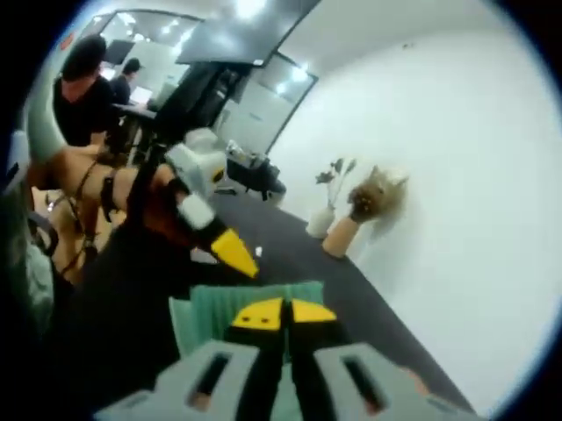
What's nearer the camera in this picture, the green dustpan at (210, 317) or the black counter at (351, 289)?

The green dustpan

is the camera less than 40 inches away from the spot at (220, 132)

Nope

In this picture, how far from the camera is the spot at (198, 137)?

7.7 inches

